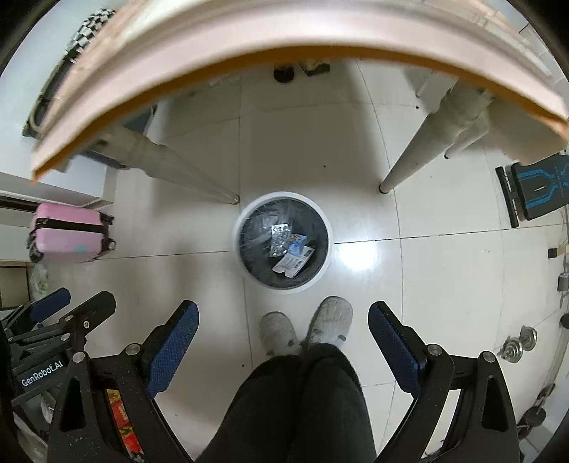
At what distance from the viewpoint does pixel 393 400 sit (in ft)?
2.103

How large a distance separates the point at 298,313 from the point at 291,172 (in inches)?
19.57

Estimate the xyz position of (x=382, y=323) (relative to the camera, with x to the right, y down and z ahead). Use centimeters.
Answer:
(4.7, 3.9, 9.1)

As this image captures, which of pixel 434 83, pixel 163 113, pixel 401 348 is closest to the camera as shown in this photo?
pixel 401 348

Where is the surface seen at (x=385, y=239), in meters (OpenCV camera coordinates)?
(0.347, -0.005, 0.687)

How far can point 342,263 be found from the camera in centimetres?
70.9

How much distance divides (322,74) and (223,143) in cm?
54.4

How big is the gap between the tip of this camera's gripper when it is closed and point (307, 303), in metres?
0.624

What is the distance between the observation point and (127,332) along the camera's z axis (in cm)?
84.1

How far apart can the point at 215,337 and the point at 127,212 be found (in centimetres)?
72.7

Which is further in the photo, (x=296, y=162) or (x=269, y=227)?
(x=296, y=162)

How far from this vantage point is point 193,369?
78.3cm

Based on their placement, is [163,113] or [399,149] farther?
[163,113]

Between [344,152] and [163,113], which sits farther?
[163,113]

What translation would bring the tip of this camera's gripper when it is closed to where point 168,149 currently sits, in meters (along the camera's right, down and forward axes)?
(-0.244, -0.228, 0.254)

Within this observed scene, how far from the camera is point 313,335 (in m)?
0.672

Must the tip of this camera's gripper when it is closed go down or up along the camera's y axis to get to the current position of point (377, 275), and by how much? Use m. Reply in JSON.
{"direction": "down", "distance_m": 0.080}

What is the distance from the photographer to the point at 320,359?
1.805 feet

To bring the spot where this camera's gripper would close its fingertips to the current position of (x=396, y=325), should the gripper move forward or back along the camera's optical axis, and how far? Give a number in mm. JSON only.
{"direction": "back", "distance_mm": 47}

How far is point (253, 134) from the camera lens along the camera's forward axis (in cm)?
79.0

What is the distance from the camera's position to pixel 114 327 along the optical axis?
858 mm

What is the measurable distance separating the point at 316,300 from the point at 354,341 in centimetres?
20.8

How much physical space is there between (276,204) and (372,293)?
17.32 inches

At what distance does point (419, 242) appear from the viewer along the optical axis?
664mm

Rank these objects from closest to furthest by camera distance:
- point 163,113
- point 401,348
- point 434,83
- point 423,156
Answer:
point 401,348 < point 423,156 < point 434,83 < point 163,113

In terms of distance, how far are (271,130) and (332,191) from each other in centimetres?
34.3

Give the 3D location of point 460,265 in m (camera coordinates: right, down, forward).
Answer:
(0.679, 0.095, 0.628)
